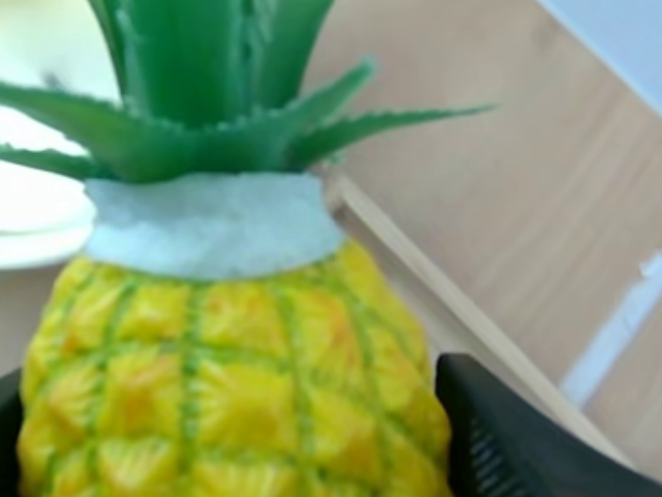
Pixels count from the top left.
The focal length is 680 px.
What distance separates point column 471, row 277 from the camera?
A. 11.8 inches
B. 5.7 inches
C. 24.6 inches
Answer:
A.
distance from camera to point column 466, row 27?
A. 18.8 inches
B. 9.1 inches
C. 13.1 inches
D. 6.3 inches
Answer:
C.
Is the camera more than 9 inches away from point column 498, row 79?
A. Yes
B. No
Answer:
A.
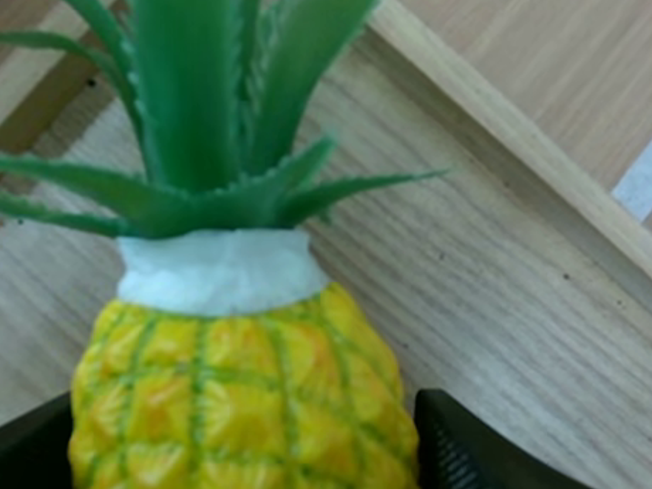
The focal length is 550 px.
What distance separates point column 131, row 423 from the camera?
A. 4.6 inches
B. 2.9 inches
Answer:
B.
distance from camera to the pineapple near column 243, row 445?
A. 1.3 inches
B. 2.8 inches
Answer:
B.
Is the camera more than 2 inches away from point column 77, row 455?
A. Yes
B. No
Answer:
A.
